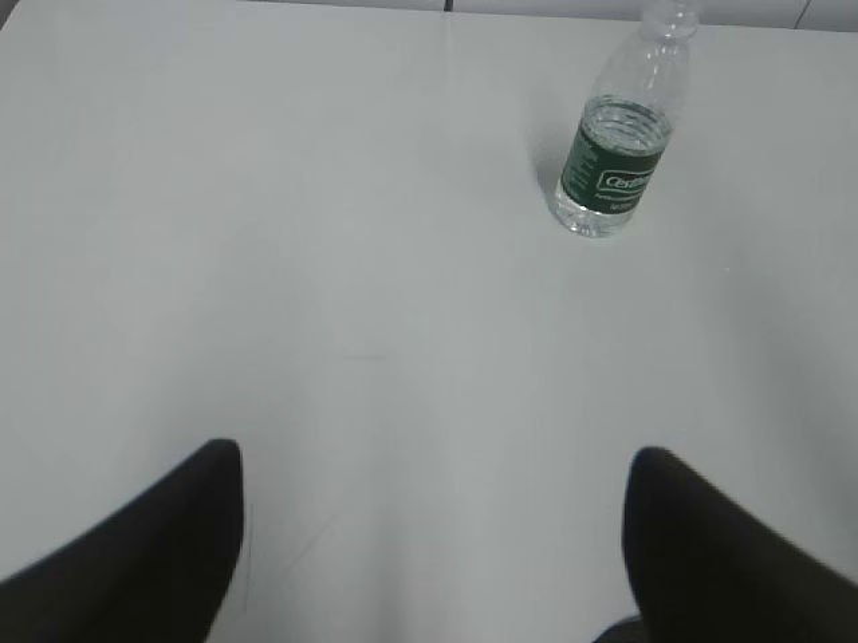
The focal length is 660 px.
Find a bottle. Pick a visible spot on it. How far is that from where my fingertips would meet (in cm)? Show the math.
Where the fingertips would meet: pixel (441, 473), depth: about 12.0 cm
Bottle: pixel (633, 107), depth: about 41.6 cm
Forward = object depth - fingertip depth = 41.6 - 12.0 = 29.6 cm
Right of the fingertips: about 12.6 cm
Down from the fingertips: about -15.2 cm
Straight-line distance = sqrt(forward^2 + right^2 + down^2) = sqrt(29.6^2 + 12.6^2 + (-15.2)^2) = 35.6 cm
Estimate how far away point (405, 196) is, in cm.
49.6
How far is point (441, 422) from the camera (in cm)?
37.5
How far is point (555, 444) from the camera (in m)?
0.37
